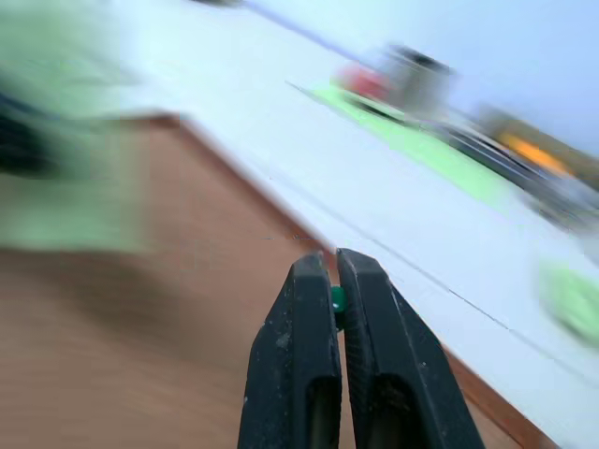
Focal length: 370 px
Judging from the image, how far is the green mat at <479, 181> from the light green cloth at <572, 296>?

0.178 m.

